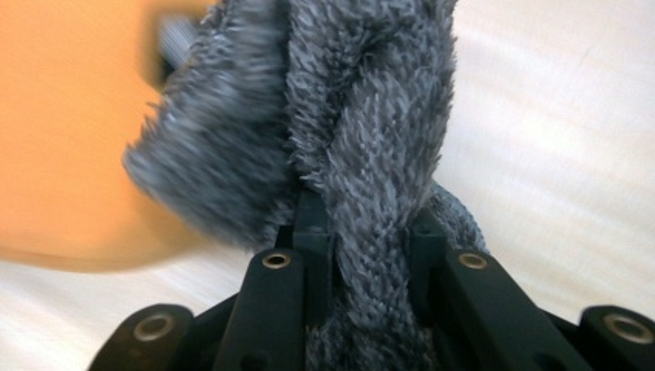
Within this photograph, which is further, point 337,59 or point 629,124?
point 629,124

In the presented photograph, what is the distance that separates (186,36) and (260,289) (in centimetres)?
9.4

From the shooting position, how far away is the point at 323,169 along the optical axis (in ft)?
0.278

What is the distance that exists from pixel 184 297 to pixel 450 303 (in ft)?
0.418

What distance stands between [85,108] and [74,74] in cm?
2.2

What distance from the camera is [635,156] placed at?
0.537 ft

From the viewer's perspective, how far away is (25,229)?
6.32 inches

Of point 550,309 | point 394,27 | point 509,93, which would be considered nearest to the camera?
point 394,27

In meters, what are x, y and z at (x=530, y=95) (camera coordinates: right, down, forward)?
(0.105, -0.046, 0.172)

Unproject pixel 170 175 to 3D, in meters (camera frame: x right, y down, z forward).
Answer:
(-0.041, -0.003, 0.088)

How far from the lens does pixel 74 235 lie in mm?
159

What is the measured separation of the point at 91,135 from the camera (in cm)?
17.0

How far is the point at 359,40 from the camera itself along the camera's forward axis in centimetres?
7.4

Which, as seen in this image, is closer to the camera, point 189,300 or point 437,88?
point 437,88

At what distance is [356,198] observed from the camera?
0.078 m

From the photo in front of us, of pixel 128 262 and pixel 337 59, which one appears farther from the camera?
pixel 128 262

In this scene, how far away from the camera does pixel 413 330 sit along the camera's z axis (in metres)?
0.076

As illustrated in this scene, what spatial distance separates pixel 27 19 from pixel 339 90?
0.212m

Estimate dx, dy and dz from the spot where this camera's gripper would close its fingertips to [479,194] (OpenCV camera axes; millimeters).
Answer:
(65, -2, 49)

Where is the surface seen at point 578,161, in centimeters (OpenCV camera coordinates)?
(12.4, -1.2, 16.4)

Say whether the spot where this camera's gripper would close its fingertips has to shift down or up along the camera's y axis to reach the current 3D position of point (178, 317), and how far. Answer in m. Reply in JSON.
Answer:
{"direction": "down", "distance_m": 0.017}

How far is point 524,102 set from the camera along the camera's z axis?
171 mm

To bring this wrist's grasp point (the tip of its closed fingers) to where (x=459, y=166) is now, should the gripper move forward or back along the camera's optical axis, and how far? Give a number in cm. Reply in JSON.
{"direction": "forward", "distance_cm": 5.2}

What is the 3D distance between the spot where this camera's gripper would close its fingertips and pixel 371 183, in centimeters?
3.6

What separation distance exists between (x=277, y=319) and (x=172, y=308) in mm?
22

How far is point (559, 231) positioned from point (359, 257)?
129 millimetres

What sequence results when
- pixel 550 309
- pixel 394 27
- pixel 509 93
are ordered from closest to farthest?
pixel 394 27 < pixel 550 309 < pixel 509 93
